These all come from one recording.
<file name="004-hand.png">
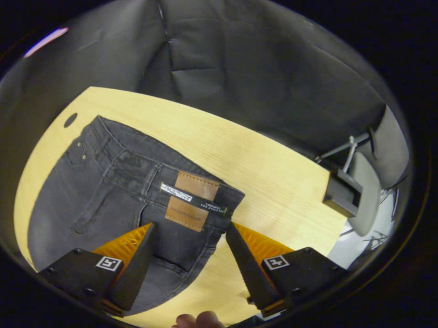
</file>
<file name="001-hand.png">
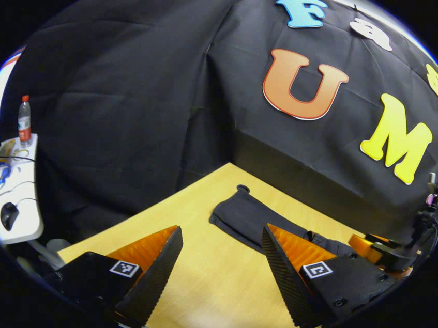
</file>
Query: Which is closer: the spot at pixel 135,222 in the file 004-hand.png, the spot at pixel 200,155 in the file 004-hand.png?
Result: The spot at pixel 135,222 in the file 004-hand.png.
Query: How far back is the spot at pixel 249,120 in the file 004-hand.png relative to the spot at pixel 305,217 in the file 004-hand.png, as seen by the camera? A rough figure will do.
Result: Around 80 centimetres.
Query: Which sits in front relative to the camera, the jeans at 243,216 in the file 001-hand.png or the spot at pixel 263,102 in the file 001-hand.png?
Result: The jeans at 243,216 in the file 001-hand.png.
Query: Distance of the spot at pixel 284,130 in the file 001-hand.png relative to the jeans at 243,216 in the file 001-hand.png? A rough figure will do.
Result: Around 38 centimetres.
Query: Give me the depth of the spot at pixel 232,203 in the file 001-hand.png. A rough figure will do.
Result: Around 50 centimetres.
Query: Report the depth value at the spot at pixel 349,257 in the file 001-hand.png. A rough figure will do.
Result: Around 6 centimetres.
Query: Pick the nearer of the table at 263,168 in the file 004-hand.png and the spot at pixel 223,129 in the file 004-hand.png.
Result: The table at 263,168 in the file 004-hand.png.
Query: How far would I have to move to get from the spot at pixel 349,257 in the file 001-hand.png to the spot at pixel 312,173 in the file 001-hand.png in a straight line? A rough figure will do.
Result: Around 57 centimetres.
